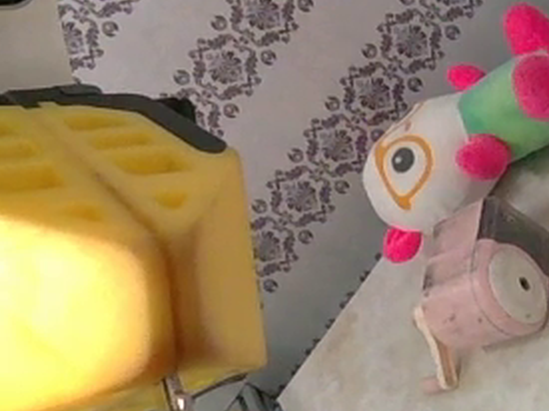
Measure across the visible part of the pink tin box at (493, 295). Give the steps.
Physical size ≈ 7.3 cm
Opposite edges: (423, 291), (547, 299)
Size in the image = √((547 - 423)² + (299 - 291)²) = 124 px
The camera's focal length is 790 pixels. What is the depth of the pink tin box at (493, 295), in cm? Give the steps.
Depth = focal length × physical size / size in the image = 790 × 7.3 / 124 = 46.5 cm
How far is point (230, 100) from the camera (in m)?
0.727
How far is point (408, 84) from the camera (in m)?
0.742
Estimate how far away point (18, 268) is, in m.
0.092
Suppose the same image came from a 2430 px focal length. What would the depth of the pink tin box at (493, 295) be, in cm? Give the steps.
Depth = focal length × physical size / size in the image = 2430 × 7.3 / 124 = 143.1 cm
